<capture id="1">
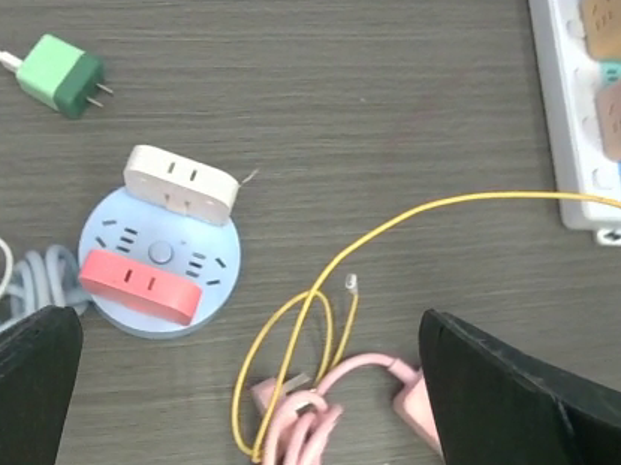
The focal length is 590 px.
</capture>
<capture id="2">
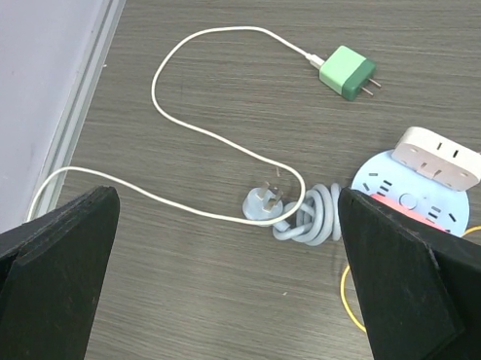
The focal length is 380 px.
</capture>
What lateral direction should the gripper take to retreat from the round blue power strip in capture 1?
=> Right.
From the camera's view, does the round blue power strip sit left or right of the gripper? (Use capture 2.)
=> Right.
